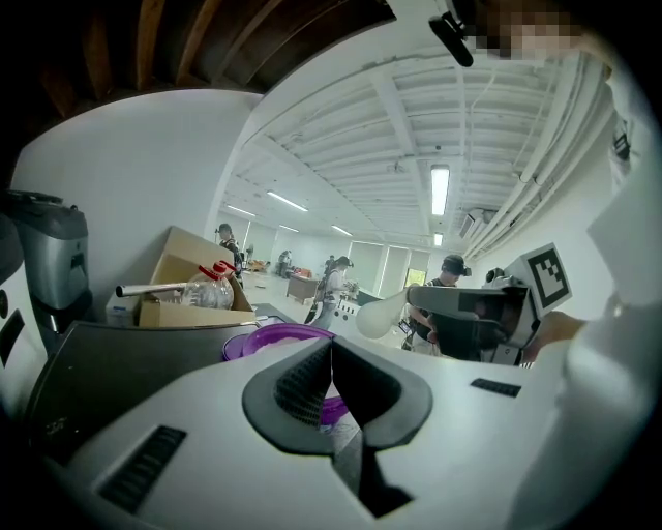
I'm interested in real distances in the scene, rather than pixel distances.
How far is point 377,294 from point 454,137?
4236 millimetres

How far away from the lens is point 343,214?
4.358m

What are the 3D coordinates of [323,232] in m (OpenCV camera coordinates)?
(-0.190, -0.953, 4.907)

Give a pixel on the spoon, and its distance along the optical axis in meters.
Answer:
[380,315], 0.192 meters

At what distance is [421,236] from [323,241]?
2953 mm

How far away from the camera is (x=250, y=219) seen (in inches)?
197.43

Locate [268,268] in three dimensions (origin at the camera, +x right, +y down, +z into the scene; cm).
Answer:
(-204.2, 21.4, 505.2)

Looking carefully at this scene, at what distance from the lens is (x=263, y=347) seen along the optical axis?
0.703 feet

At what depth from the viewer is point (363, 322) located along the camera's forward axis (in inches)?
7.75

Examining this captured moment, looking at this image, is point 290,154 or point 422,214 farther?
point 422,214

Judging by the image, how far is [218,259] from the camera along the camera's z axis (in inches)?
43.20

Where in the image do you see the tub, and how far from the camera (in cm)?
(271, 337), 23.0 cm

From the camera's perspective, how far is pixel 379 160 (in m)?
1.884

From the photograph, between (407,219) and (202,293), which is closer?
(202,293)

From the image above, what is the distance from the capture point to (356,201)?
340.5 cm

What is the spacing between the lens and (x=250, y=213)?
499.1 cm

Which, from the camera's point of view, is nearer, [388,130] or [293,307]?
[388,130]

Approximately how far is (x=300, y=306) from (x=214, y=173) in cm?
367.7

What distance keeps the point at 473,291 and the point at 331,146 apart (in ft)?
7.578
